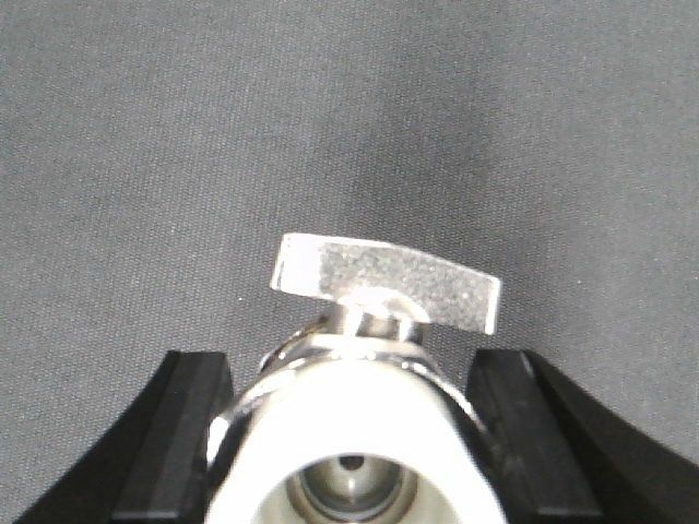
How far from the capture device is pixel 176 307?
26.6cm

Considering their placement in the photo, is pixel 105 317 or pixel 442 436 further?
pixel 105 317

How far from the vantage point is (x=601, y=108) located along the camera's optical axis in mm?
282

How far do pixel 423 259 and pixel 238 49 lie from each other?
0.211 metres

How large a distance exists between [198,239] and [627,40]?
0.246 metres

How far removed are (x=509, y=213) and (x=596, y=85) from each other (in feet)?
0.271

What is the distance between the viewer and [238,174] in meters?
0.274

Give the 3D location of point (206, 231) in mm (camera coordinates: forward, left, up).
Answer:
(271, 71, 6)

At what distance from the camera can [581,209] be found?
0.276m

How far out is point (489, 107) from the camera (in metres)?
0.281

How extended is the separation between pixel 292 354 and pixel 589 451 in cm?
5.3

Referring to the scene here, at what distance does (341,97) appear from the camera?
0.280 meters

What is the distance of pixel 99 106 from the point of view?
276 millimetres

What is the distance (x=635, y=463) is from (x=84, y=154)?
273 millimetres

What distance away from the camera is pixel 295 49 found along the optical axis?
0.923 feet

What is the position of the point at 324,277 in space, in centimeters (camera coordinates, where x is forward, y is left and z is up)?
(11.0, 0.5, -0.7)

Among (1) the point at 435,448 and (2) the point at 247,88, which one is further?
(2) the point at 247,88

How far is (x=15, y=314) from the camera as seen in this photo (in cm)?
26.5

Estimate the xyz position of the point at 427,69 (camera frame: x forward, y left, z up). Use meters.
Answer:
(0.283, -0.041, 0.091)

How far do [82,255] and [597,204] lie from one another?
10.21 inches
